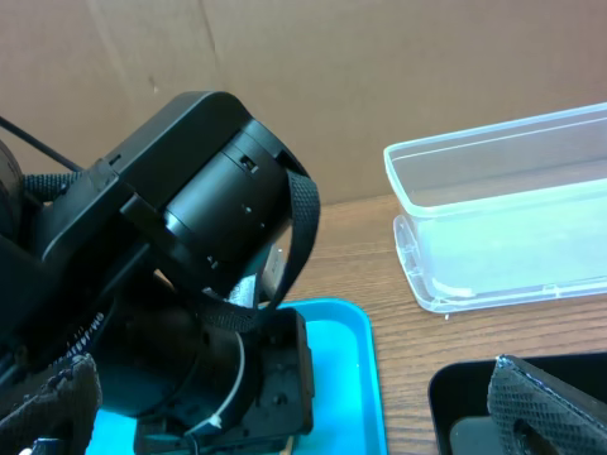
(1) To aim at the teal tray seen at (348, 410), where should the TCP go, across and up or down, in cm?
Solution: right 4.0 centimetres, down 17.3 centimetres
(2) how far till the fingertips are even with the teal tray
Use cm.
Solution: 14.3 centimetres
